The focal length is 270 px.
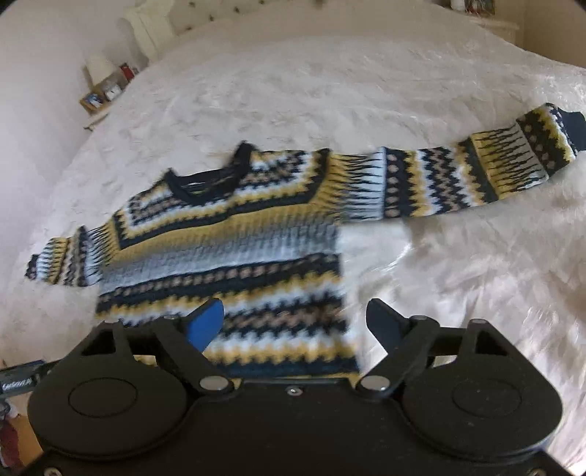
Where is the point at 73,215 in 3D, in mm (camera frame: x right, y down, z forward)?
(-532, -67, 485)

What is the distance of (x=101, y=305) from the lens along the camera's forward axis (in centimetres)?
31.5

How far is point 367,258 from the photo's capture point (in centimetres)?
28.3

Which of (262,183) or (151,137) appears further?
(151,137)

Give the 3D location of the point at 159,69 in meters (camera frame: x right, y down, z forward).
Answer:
(-0.607, -0.770, 0.907)

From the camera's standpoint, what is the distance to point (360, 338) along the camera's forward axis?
9.06 inches

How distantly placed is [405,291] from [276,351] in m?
0.140

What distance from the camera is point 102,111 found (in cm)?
112.7

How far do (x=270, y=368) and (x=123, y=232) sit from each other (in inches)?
13.17

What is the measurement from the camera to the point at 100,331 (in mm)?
71

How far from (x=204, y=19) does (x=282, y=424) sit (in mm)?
1723

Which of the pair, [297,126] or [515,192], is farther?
[297,126]

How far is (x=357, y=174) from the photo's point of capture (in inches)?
13.08

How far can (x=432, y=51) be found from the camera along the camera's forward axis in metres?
0.412

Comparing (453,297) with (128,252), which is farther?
(128,252)

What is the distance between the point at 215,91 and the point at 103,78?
3.973 feet

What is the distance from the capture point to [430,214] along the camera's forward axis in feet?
0.911

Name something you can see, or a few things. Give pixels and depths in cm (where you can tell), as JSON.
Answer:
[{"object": "sweater", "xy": [227, 253]}, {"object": "bedspread", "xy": [458, 275], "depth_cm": 24.2}]
